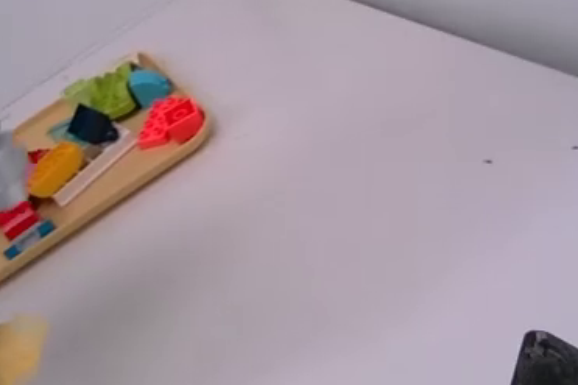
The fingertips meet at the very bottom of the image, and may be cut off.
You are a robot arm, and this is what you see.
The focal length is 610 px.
In a straight line, how far is the yellow block @ column 10, row 348 from the fingertips?
a: 25.2 centimetres
b: 7.7 centimetres
c: 11.4 centimetres
d: 16.9 centimetres
a: 25.2 centimetres
